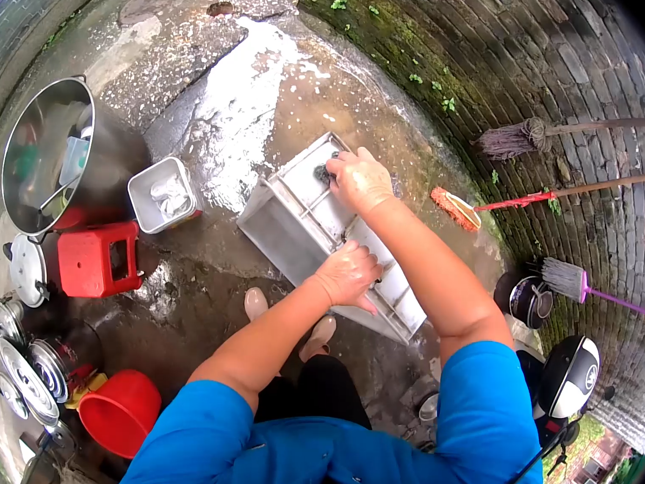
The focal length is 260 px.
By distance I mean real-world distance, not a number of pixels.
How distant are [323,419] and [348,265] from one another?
363 millimetres

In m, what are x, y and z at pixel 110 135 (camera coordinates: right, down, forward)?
(-0.749, -0.398, 0.643)

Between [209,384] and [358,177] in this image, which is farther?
[358,177]

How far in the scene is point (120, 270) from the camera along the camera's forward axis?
1.009m

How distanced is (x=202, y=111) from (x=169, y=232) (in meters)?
0.556

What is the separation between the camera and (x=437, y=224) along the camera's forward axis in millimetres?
1293

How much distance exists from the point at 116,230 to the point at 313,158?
82.5 centimetres

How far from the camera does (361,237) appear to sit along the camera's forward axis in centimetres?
48.7

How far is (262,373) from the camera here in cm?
30.6

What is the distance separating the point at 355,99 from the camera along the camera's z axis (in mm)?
1118

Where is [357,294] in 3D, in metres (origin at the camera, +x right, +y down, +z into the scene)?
(0.060, 0.087, 0.430)

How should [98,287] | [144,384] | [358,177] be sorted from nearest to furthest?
[358,177] < [98,287] < [144,384]

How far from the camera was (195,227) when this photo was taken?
989 millimetres

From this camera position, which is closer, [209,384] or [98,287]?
[209,384]

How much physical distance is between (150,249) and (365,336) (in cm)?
107.5

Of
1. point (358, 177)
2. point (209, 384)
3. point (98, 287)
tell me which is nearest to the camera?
point (209, 384)

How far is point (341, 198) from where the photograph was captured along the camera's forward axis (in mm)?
405

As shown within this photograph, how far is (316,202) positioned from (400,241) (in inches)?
6.82

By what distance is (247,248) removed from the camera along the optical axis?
3.486ft

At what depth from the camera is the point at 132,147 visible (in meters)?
0.761

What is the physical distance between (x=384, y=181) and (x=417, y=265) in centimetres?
14.5

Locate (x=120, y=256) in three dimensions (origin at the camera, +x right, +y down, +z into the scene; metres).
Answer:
(-0.924, 0.056, 0.933)
